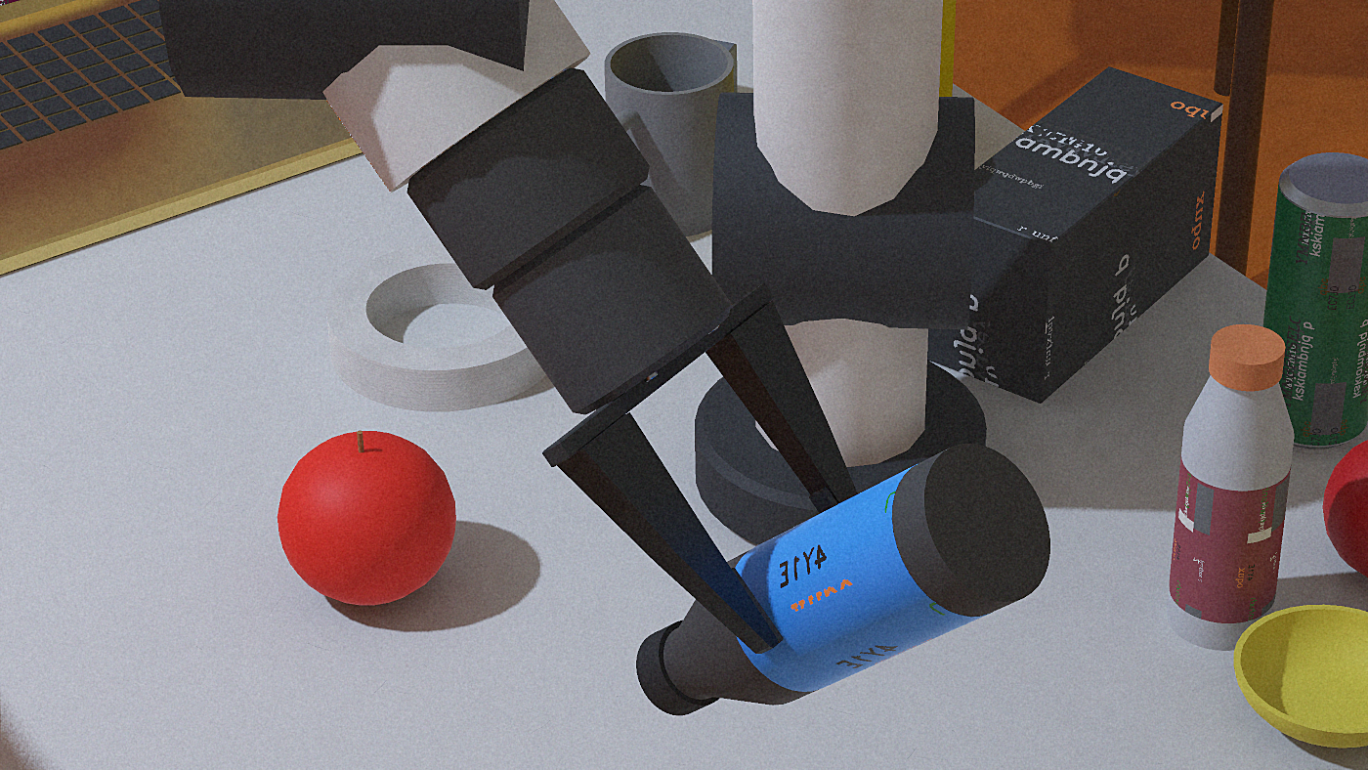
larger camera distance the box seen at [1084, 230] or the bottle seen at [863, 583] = the box
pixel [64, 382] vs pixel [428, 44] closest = pixel [428, 44]
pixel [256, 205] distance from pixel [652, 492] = 0.73 m
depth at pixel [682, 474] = 1.46 m
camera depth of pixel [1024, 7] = 3.14 m
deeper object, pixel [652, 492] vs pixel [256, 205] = pixel [256, 205]
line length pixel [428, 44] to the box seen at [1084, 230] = 0.58 m
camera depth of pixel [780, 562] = 1.00 m
